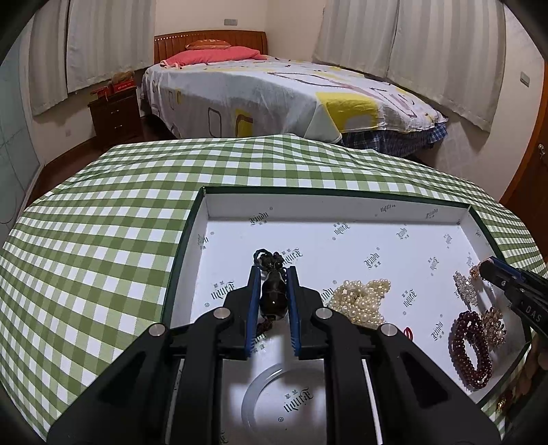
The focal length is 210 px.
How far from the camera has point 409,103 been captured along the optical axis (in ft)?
2.713

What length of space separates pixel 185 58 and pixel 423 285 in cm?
202.0

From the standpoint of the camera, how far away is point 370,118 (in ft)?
1.421

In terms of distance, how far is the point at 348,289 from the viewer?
131mm

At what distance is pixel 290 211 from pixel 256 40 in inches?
107.95

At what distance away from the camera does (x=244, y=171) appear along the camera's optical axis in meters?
0.245

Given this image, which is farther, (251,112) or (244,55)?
(244,55)

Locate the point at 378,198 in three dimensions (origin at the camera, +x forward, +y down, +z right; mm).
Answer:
(184, -22, 100)

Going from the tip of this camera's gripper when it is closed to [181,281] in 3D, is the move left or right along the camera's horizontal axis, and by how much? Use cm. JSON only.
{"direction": "left", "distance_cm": 5.7}

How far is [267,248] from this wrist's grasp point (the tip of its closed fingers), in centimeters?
4.3

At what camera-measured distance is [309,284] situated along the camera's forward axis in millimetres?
150

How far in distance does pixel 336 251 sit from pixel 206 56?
6.323 feet

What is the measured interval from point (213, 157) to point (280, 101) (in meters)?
0.233

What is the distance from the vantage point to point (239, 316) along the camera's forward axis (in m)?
0.076

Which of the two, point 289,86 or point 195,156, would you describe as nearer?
point 195,156

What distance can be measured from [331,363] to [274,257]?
10.1cm

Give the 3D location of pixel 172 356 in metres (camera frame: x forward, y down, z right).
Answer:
(0.058, 0.049, -0.037)

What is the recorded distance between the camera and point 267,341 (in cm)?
11.9

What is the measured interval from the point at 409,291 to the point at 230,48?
7.235 ft

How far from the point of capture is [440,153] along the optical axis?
1.198m

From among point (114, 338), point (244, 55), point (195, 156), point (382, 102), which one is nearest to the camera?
point (114, 338)

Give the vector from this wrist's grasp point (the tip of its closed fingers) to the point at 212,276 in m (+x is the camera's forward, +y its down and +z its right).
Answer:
(0.018, 0.007, -0.045)

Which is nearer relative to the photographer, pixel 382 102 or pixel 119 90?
pixel 382 102

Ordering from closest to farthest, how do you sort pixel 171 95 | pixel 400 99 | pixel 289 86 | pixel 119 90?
pixel 289 86 < pixel 400 99 < pixel 171 95 < pixel 119 90

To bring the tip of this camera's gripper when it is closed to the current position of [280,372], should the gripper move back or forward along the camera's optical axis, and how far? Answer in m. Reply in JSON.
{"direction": "back", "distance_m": 0.029}

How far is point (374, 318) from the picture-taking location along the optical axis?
116 millimetres

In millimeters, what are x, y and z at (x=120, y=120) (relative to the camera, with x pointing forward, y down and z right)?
(1313, -871, -1330)
